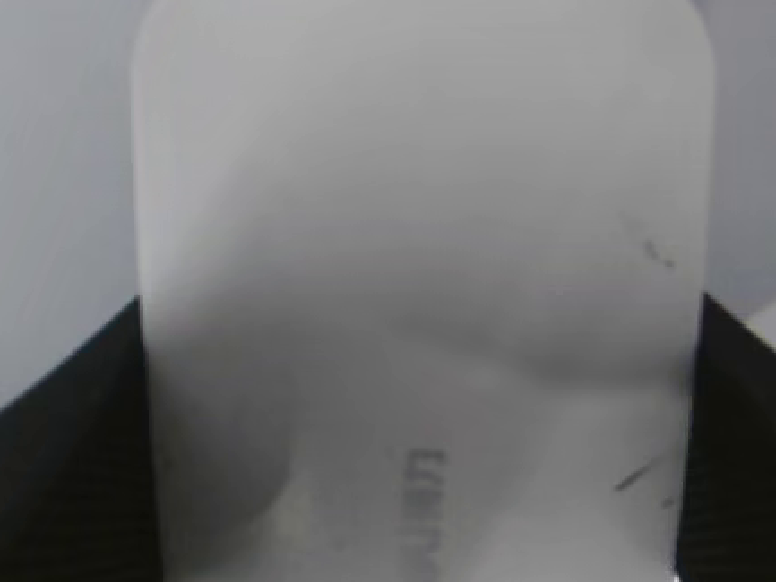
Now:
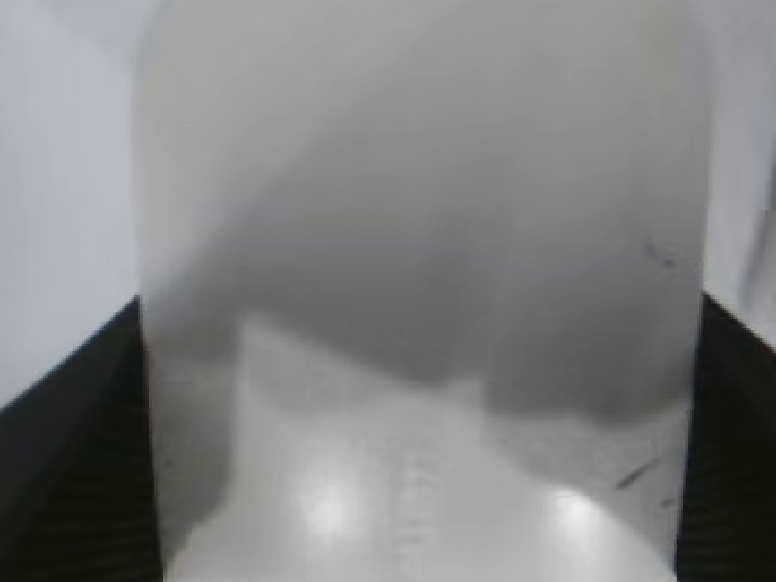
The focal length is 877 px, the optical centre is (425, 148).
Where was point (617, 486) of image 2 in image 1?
moved
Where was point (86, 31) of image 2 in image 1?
out of view
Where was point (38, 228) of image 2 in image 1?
out of view
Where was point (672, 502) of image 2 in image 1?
moved
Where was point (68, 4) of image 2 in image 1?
out of view
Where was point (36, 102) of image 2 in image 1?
out of view
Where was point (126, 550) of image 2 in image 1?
on the gripper
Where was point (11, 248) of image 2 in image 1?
out of view
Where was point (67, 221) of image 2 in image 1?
out of view
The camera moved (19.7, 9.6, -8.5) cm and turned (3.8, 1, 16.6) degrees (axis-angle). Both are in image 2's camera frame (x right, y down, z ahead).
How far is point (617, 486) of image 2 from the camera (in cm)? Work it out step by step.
In image 1: it moved, so can't triangulate
Depth ≈ 10.0 cm
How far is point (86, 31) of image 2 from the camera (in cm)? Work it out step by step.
In image 1: out of view, so can't triangulate
Depth ≈ 22.4 cm
